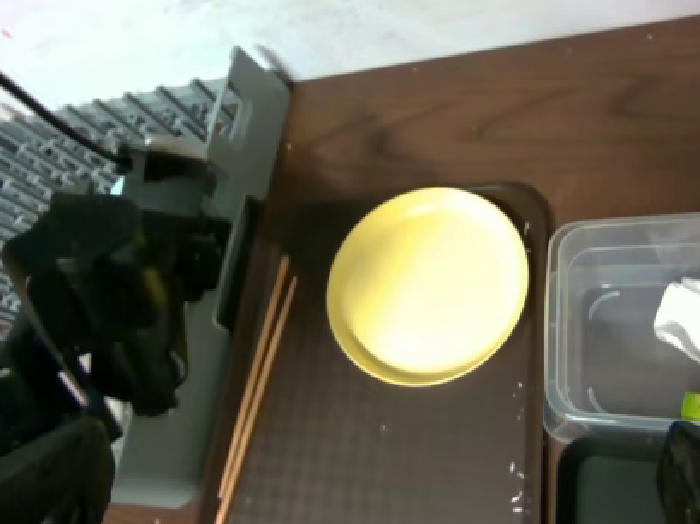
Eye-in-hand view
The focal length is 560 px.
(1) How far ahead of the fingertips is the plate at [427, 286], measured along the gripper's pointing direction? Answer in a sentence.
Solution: The forward offset of the plate at [427, 286] from the gripper's fingertips along the gripper's pointing direction is 382 millimeters.
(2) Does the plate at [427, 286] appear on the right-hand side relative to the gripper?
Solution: Yes.
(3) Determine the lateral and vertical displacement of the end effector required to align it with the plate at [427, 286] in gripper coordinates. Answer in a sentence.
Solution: It's 41 millimeters right and 158 millimeters down in the gripper's frame.
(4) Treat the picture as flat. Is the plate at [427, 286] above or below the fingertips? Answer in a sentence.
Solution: In the picture, the plate at [427, 286] is above the fingertips.
